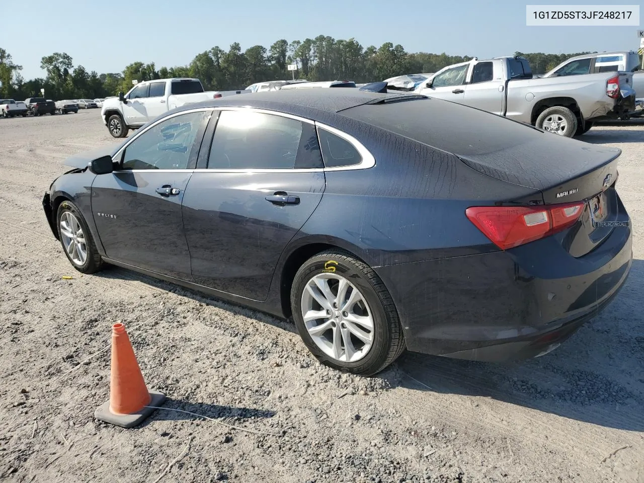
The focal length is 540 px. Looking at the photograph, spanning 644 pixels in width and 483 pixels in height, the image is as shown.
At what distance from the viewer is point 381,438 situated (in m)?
2.71

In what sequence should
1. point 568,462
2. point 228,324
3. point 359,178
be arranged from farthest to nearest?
1. point 228,324
2. point 359,178
3. point 568,462

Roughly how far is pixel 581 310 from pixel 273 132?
214cm

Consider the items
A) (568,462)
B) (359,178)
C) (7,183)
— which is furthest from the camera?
(7,183)

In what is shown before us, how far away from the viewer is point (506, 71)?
12438 millimetres

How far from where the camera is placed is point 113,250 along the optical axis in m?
4.72

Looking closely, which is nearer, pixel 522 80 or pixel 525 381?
pixel 525 381

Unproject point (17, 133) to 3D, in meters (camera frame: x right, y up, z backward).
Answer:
(-14.77, 5.23, -26.02)

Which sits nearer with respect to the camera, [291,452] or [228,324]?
[291,452]

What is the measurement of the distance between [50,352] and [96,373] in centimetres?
54

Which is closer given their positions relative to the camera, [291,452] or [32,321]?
[291,452]

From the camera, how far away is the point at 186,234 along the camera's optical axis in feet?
12.8

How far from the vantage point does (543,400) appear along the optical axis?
9.64 feet

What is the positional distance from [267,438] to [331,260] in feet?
3.34

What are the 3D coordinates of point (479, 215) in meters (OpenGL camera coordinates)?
(0.76, 0.13, -2.60)

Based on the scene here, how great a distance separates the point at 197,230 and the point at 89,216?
1.58m

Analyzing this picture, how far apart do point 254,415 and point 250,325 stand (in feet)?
3.78

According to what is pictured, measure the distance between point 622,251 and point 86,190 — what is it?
4.24m

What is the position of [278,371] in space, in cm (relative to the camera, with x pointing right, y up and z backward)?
(-27, -82, -339)

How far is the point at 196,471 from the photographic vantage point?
2543 mm

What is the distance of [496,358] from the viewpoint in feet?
8.96

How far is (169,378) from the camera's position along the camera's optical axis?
3367 mm

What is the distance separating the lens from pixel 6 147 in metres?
18.6
